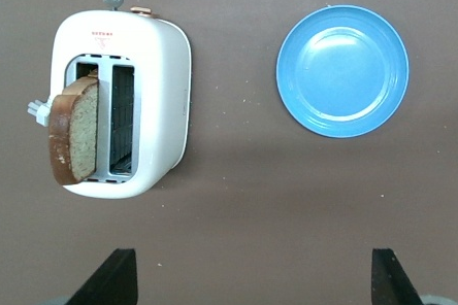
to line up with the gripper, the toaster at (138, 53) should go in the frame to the right.
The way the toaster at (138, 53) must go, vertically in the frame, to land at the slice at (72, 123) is down.
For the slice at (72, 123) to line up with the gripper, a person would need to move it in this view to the right.
